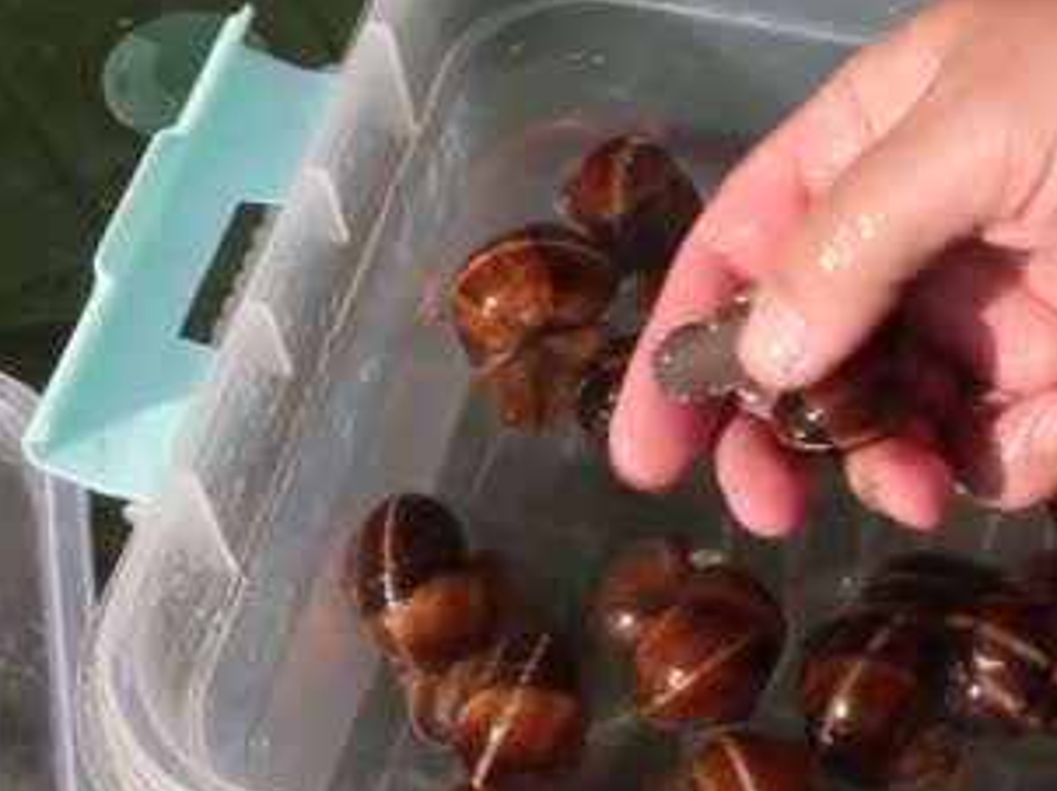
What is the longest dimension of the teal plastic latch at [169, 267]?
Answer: Roughly 11.0 cm
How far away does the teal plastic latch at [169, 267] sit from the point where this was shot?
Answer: Roughly 79.6 cm
